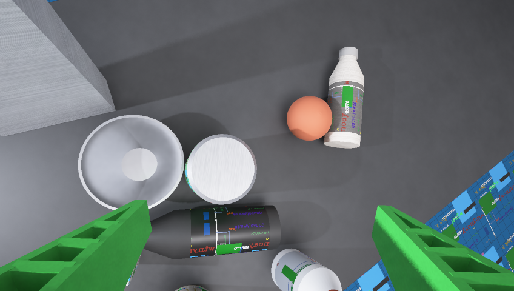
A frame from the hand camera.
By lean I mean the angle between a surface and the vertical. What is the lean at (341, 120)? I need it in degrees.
~51 deg
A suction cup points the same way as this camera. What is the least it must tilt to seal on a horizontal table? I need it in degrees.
~18 deg
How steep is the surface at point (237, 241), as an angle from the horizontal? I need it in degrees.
~18 deg
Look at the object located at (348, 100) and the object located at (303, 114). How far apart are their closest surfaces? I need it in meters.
~0.003 m
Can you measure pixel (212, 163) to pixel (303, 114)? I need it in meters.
~0.158 m
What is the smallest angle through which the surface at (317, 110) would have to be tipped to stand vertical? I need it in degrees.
~80 deg
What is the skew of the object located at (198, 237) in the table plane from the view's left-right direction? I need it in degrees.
~1 deg
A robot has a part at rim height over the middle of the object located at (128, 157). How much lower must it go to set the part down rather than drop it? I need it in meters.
~0.047 m
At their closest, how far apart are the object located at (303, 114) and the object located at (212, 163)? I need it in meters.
~0.090 m
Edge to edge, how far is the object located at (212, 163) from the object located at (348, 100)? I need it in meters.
~0.141 m
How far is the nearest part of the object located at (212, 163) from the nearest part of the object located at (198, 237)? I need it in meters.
~0.012 m
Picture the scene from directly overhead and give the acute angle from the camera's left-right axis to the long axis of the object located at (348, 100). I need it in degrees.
~83 deg
